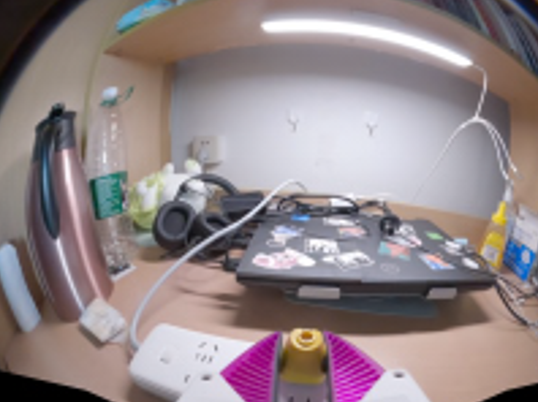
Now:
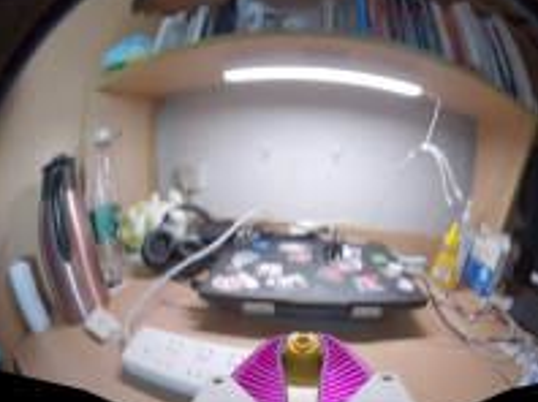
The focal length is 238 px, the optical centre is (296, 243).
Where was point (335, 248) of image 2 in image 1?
[393, 222]
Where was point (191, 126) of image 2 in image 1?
[209, 95]
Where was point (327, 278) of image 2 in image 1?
[392, 254]
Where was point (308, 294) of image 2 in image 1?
[378, 272]
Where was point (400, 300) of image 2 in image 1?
[471, 279]
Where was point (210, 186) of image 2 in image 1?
[230, 158]
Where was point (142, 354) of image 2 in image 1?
[159, 364]
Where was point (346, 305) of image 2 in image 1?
[422, 285]
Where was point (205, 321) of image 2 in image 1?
[241, 313]
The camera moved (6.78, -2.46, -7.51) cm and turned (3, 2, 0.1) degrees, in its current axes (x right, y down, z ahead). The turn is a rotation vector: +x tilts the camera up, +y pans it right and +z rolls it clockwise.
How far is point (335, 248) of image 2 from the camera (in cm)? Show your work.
Same point in image 1: (393, 222)
Lens distortion: too large to triangulate
Depth by eye ≈ 43.2 cm
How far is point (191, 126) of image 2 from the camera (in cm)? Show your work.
Same point in image 1: (209, 95)
Lens distortion: too large to triangulate
Depth by eye ≈ 66.7 cm
